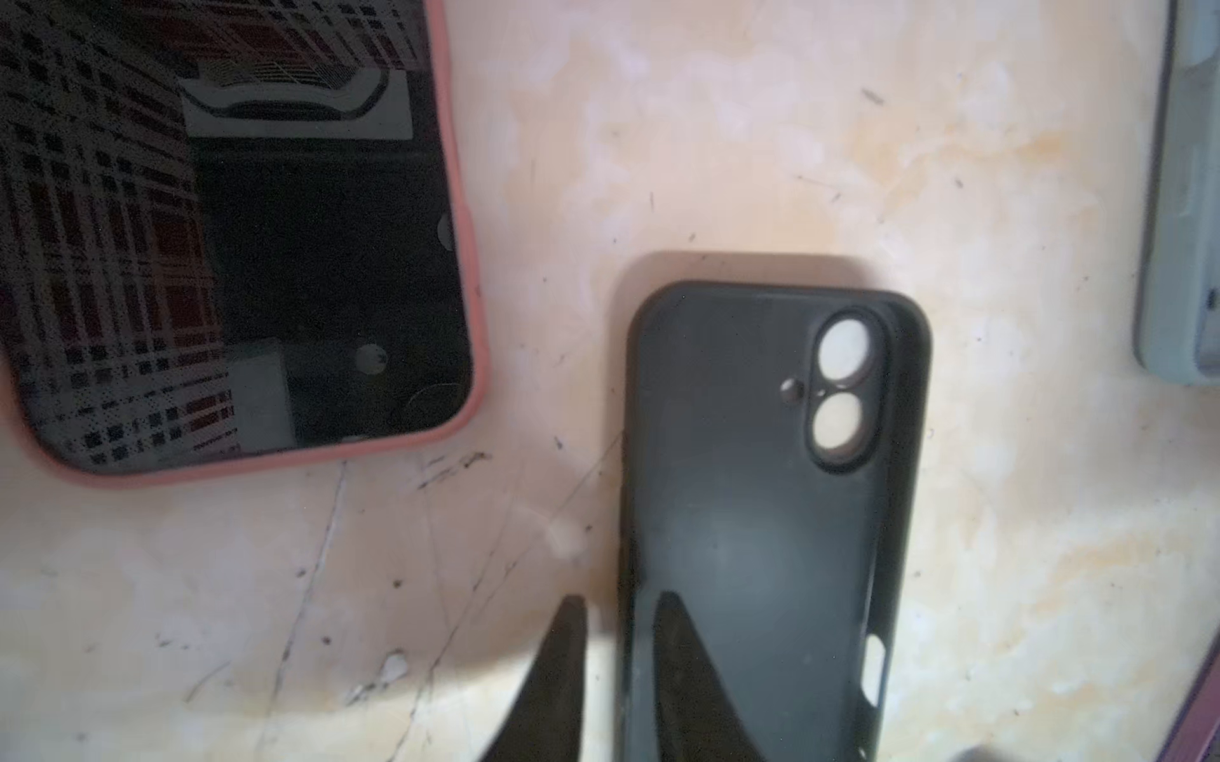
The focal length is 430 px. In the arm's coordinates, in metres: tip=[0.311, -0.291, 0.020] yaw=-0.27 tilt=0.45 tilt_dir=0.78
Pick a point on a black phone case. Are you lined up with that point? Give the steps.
Black phone case: pixel (764, 530)
Where the gripper would land: (604, 594)
Offset right in the image ≈ 0.043 m
Offset up in the image ≈ 0.011 m
Image right, in the arm's axes = (cos(yaw), sin(yaw)) = (cos(-0.27), sin(-0.27)) = (0.964, -0.267)
Image up, in the arm's axes = (-sin(yaw), cos(yaw)) = (0.267, 0.964)
Move = offset right × image right + offset up × image up = 0.043 × (0.964, -0.267) + 0.011 × (0.267, 0.964) = (0.044, -0.001) m
Goal = tip + move = (0.311, -0.291) + (0.044, -0.001) = (0.355, -0.292) m
Length of the move = √(0.044² + (-0.001)²) = 0.044 m
Lined up (within 0.02 m)? 0.044 ≥ 0.02, so no
